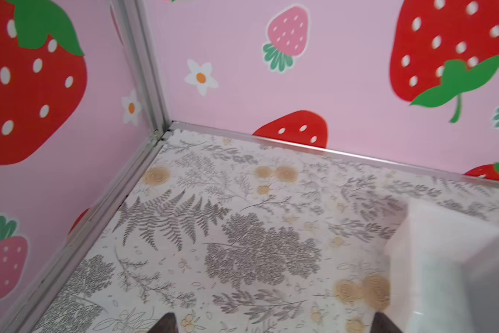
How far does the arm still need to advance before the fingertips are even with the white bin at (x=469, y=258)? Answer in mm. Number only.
193

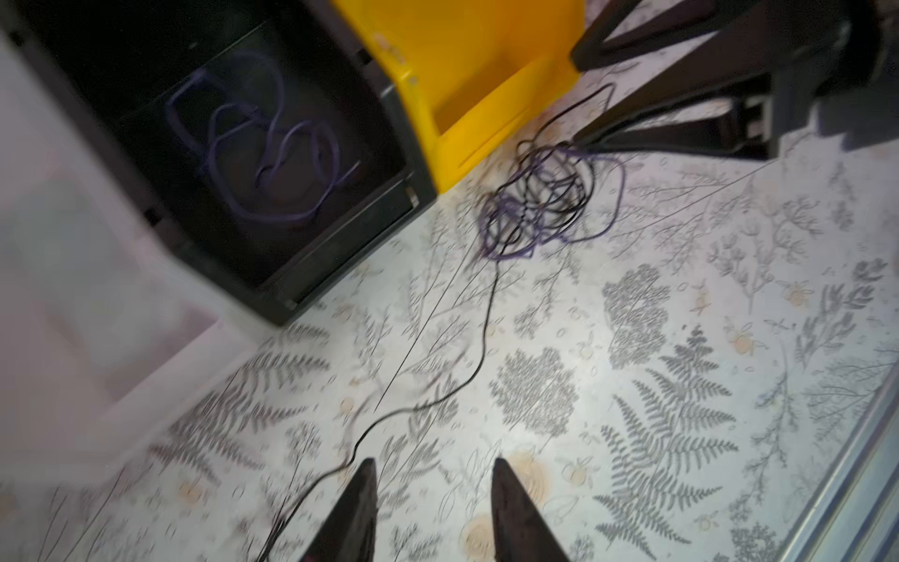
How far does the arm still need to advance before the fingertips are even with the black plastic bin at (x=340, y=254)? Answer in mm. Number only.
103

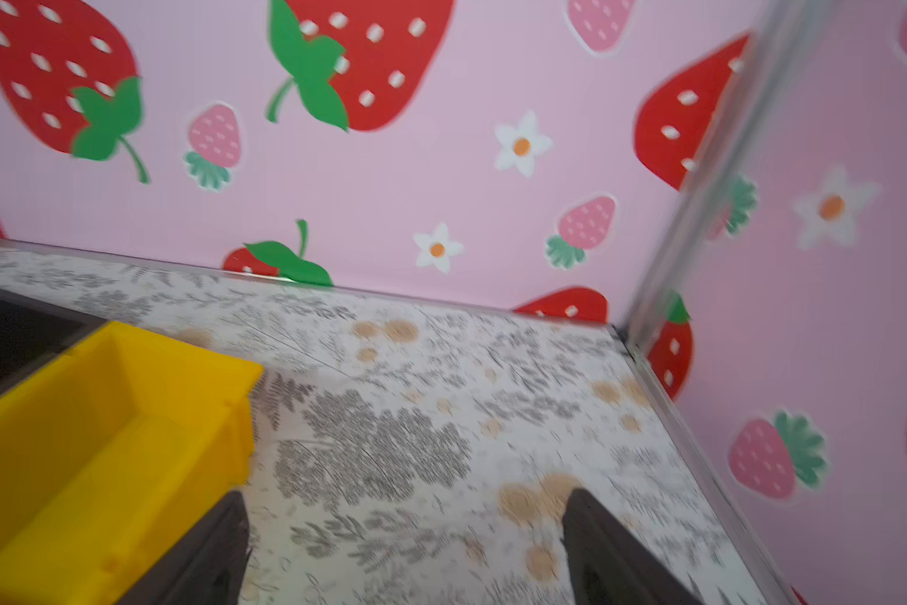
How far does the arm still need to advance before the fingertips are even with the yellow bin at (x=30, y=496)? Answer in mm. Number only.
99

